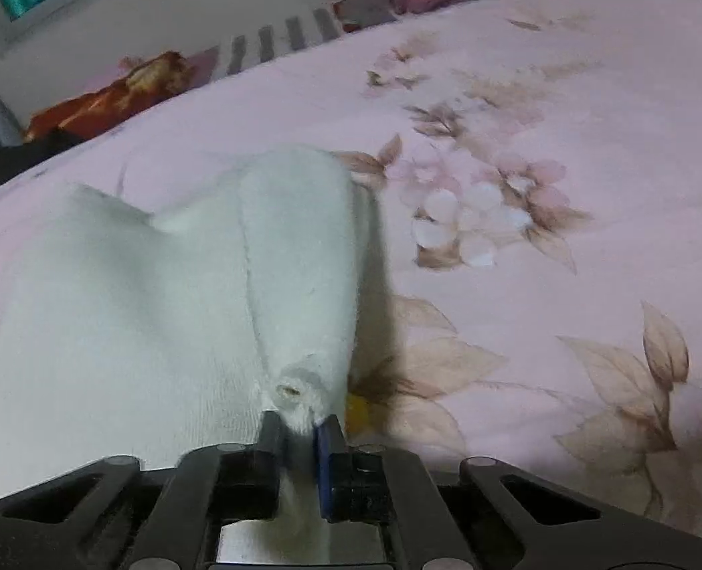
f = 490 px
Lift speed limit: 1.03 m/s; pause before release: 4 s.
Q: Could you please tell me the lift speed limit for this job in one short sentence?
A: The lift speed limit is 1.03 m/s.
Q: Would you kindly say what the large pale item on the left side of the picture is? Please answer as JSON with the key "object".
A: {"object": "white cloth item"}
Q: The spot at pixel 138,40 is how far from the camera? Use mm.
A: 1641
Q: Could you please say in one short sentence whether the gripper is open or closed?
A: The gripper is closed, pinching the fabric.
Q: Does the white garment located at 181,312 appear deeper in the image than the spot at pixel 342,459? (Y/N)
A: Y
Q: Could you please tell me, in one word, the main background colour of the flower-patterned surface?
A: Pink
